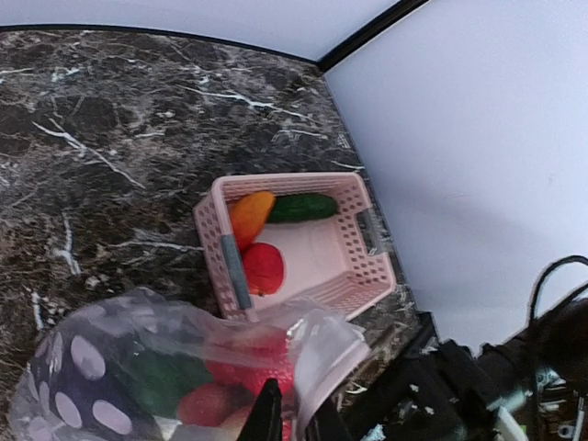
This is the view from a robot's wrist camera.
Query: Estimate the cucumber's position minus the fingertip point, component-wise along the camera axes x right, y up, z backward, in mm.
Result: (7, 73, -383)
